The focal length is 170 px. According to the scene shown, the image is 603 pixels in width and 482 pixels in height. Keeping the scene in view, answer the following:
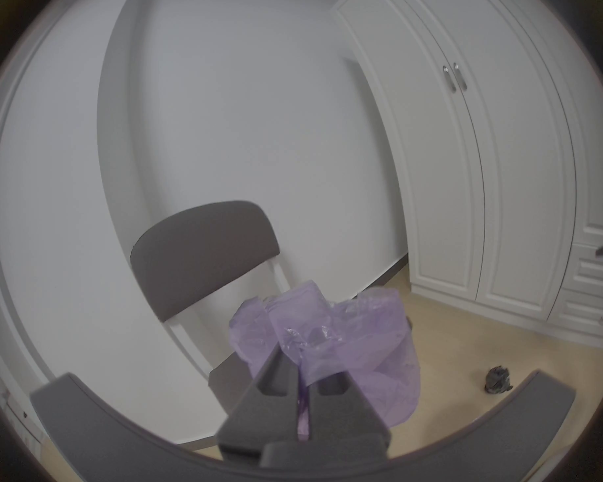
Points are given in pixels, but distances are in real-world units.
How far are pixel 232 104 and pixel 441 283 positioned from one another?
1317 millimetres

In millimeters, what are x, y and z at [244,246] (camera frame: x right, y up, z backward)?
(-154, -16, -449)

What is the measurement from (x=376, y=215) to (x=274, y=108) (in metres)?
0.825

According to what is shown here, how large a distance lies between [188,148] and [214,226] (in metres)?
0.392

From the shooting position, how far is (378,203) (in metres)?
1.015

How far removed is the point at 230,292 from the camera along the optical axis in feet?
2.118

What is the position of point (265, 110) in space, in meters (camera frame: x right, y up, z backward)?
(-0.158, 0.576, -0.632)

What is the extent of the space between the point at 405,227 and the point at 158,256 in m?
1.416

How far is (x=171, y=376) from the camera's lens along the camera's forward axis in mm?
317

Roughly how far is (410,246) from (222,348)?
1065mm

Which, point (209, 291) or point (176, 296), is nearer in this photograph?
point (176, 296)

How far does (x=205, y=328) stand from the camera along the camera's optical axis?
1.954 feet

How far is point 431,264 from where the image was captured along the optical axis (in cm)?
76.7

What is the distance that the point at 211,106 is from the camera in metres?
0.525

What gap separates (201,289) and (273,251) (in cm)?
23.8

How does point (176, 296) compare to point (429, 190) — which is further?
point (429, 190)

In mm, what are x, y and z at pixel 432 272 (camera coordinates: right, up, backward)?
(707, -169, -774)

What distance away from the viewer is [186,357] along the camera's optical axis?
33.1 centimetres

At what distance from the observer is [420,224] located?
756 mm

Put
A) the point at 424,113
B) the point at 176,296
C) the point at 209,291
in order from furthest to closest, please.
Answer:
1. the point at 424,113
2. the point at 209,291
3. the point at 176,296

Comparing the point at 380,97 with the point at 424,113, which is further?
the point at 380,97

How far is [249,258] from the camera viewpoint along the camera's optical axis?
0.456m

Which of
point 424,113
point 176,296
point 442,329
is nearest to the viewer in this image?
point 176,296
